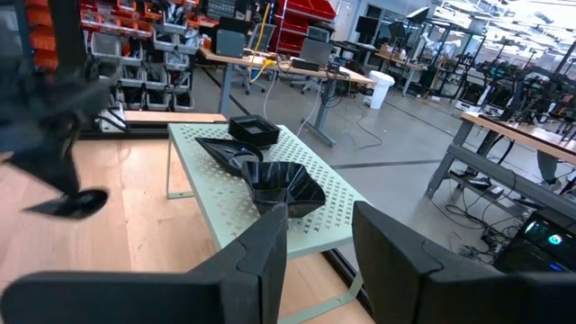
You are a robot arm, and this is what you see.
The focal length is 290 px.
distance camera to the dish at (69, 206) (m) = 0.3
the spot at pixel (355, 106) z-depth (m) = 4.9
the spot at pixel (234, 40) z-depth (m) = 2.3
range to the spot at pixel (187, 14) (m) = 2.1
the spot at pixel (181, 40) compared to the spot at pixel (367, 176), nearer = spot at pixel (181, 40)
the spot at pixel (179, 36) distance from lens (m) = 2.1
